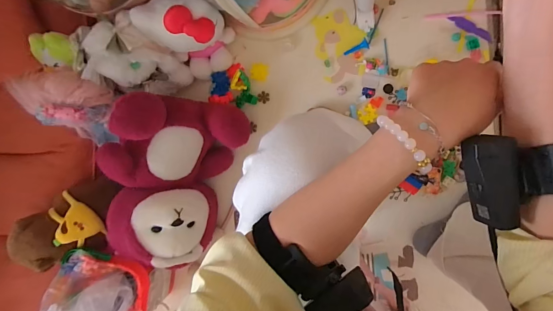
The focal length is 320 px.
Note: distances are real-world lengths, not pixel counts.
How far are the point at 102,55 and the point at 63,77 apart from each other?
99 millimetres

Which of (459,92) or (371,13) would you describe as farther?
(371,13)

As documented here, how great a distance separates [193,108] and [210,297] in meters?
0.464

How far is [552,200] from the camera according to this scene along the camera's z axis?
0.211 meters

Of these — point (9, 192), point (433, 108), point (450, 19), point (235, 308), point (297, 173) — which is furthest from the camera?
point (9, 192)

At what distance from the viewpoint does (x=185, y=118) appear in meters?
0.660

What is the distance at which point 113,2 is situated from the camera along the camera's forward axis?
637 mm

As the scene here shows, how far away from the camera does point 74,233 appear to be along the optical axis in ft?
2.313

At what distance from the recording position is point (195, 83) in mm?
756

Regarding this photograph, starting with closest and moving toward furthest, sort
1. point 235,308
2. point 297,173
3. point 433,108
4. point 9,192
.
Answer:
point 433,108 < point 235,308 < point 297,173 < point 9,192

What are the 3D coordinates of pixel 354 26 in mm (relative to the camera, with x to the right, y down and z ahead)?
(171, -282, 673)

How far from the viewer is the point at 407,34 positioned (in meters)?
0.662

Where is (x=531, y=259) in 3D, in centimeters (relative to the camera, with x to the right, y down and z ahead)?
(17.7, 7.2, 20.7)

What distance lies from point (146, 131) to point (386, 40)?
518 mm

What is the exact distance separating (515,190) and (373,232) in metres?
0.523

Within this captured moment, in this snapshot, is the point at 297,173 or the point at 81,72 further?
the point at 81,72

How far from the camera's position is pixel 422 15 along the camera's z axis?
25.20 inches

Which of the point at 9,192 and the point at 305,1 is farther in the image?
the point at 9,192

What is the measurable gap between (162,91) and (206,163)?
18.4 cm

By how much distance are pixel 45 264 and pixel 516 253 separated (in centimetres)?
84.1

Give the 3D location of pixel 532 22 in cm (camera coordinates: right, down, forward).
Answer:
(19.0, -9.9, 21.4)

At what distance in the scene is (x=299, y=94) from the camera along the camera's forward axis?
0.721 metres

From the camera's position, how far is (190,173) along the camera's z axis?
28.67 inches
